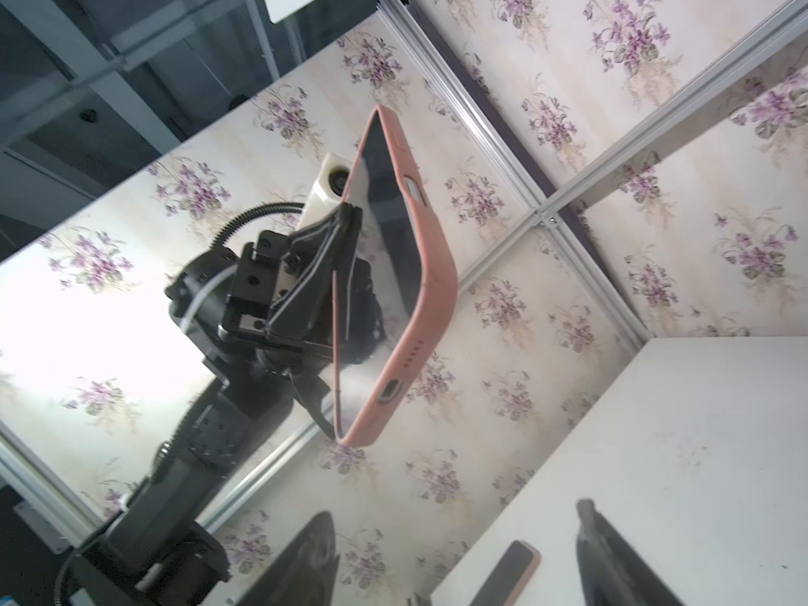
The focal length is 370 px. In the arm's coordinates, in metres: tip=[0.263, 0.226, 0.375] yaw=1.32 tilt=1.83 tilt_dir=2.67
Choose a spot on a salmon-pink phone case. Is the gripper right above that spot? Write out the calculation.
Salmon-pink phone case: at (439, 274)
Where the gripper would land: below the image
Gap right in the image ~ 0.037 m
Gap up in the image ~ 0.010 m
Image right, in the arm's axes = (cos(yaw), sin(yaw)) = (cos(1.32), sin(1.32)) = (0.248, 0.969)
Image up, in the arm's axes = (-sin(yaw), cos(yaw)) = (-0.969, 0.248)
Move = gap right * image right + gap up * image up = 0.037 * (0.248, 0.969) + 0.010 * (-0.969, 0.248) = (-0.001, 0.038) m
New position = tip + move = (0.263, 0.226) + (-0.001, 0.038) = (0.262, 0.264) m
Length of the move = sqrt((-0.001)**2 + 0.038**2) = 0.038 m
Lined up (within 0.02 m)? 0.038 >= 0.02, so no
